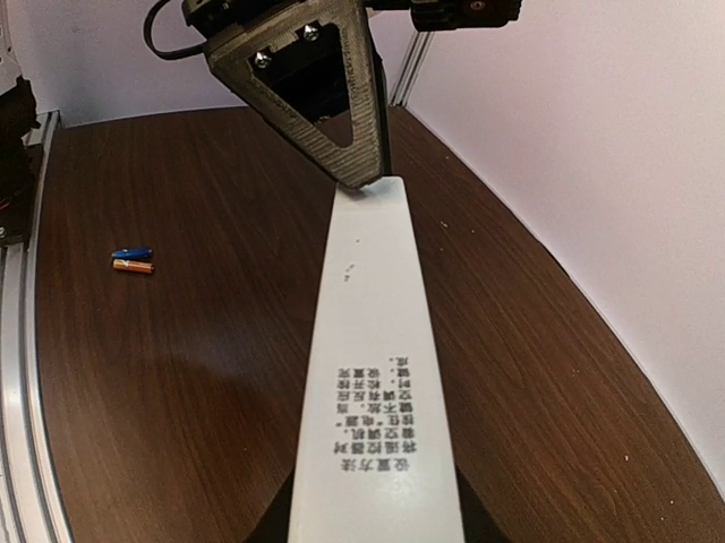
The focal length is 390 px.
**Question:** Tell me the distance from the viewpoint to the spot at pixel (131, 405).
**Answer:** 262 millimetres.

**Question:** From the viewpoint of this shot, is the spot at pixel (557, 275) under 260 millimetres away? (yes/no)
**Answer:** No.

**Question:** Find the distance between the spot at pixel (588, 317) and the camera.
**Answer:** 521 millimetres.

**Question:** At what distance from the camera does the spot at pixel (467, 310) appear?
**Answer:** 452 millimetres.

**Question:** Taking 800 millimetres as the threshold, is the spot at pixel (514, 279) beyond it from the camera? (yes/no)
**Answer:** No.

